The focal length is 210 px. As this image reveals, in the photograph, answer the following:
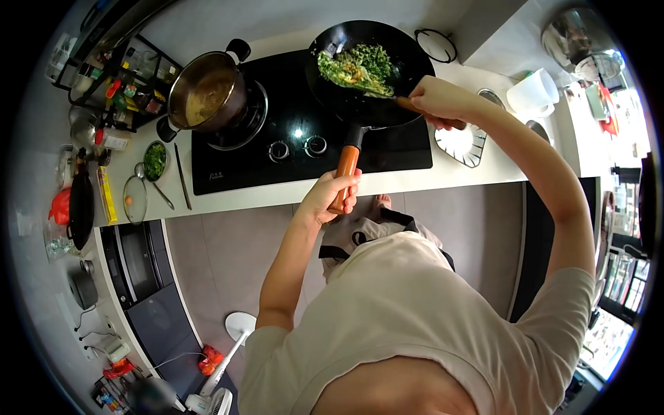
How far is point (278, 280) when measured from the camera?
14.07 inches

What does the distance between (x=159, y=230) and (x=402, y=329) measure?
184.8 centimetres

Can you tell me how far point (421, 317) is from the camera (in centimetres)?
17.6

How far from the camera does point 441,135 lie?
0.56 metres

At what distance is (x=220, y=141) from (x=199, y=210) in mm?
248

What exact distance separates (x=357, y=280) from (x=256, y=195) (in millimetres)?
397

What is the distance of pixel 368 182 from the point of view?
1.945ft

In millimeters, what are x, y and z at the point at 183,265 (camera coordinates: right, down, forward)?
(-1259, 499, 1425)

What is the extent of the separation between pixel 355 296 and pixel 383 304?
39mm

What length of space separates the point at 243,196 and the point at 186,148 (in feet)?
0.94

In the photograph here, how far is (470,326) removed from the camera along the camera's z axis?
15.0 centimetres

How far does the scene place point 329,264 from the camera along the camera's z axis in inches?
19.52

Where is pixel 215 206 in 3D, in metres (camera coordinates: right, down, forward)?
(-0.367, -0.001, 0.594)

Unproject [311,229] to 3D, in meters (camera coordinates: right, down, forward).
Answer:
(-0.036, 0.040, 0.371)

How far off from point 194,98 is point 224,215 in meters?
1.08

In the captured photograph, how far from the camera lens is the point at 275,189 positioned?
56.1 centimetres

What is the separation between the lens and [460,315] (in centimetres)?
16.5

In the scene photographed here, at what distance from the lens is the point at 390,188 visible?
59.6 cm
